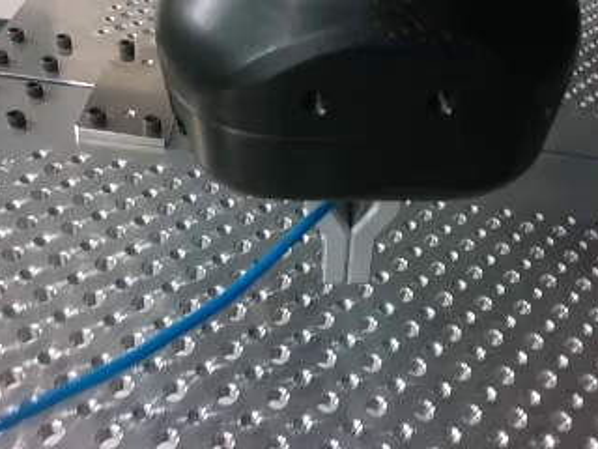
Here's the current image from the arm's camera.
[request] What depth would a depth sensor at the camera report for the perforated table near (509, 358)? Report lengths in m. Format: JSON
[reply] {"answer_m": 0.256}
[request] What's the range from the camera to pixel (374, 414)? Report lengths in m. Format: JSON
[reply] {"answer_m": 0.226}
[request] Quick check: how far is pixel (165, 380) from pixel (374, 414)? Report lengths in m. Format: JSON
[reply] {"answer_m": 0.084}
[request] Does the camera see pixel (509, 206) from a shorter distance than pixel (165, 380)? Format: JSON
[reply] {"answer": false}
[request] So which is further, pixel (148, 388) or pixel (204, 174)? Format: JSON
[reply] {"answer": "pixel (204, 174)"}
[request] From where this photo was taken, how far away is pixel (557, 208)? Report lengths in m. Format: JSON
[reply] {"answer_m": 0.342}
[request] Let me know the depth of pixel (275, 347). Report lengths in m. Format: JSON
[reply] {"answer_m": 0.241}
